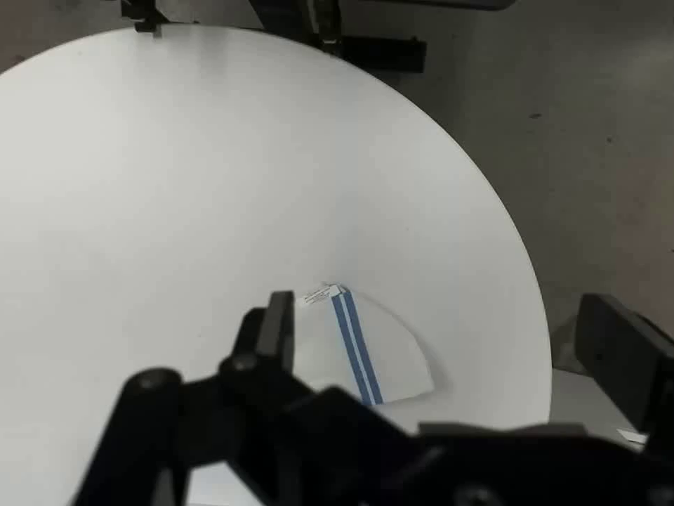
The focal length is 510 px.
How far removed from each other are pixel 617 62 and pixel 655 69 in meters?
0.094

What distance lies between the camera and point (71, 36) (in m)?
1.366

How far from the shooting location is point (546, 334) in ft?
2.102

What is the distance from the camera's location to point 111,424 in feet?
0.318

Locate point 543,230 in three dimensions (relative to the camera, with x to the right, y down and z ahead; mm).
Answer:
(563, -60, 1403)

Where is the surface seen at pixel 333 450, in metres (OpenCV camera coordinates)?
(-0.001, 0.033, 0.085)

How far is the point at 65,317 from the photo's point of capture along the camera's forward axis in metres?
0.677

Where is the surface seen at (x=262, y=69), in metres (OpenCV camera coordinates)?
(-0.087, -0.215, 0.605)

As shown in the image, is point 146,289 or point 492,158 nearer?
point 146,289

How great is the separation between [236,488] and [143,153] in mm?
465

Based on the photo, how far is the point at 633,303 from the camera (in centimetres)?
143.2

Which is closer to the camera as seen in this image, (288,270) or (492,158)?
(288,270)

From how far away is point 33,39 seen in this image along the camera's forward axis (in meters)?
1.371

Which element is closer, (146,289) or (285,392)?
(285,392)

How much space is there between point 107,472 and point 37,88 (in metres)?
0.672

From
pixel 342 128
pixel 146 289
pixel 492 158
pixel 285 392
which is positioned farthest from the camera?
pixel 492 158

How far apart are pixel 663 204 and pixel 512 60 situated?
55.4 centimetres

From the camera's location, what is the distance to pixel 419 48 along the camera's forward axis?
1305 mm

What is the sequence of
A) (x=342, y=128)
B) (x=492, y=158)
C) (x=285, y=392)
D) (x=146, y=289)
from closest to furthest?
1. (x=285, y=392)
2. (x=342, y=128)
3. (x=146, y=289)
4. (x=492, y=158)

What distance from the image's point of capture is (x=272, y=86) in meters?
0.608

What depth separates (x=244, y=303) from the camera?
661 mm

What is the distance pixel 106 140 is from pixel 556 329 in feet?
4.218

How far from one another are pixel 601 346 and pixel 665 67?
144.0 centimetres
